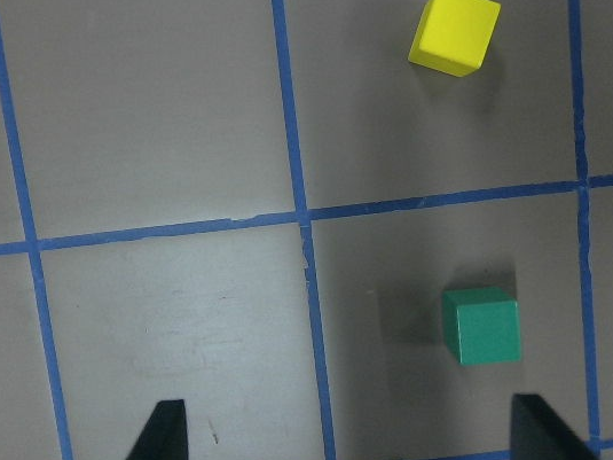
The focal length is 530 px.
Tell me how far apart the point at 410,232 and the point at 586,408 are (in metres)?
0.23

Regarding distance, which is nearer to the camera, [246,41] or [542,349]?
[246,41]

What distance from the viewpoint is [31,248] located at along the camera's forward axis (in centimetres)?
46.7

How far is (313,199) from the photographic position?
460 mm

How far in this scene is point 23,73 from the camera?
0.45 m

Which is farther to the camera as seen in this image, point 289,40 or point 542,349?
point 542,349

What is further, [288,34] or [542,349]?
[542,349]

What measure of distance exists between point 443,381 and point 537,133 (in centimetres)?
23.2

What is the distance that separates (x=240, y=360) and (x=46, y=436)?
0.19 meters

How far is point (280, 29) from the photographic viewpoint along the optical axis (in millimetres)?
442

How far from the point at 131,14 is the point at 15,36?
0.10 metres

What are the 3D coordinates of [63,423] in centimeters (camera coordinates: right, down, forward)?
(-22.2, 17.7, 48.8)

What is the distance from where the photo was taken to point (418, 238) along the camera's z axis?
0.46m

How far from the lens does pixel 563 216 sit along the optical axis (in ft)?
1.51

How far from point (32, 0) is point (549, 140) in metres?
0.45

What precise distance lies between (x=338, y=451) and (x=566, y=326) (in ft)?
0.77

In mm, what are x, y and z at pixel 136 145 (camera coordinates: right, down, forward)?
(-146, -73, 455)

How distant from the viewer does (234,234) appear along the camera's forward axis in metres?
0.47

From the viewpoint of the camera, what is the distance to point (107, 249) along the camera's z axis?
0.47 meters

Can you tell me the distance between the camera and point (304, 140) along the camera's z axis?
454 mm

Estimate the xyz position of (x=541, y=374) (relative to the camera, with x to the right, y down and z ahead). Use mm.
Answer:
(210, 129, 480)
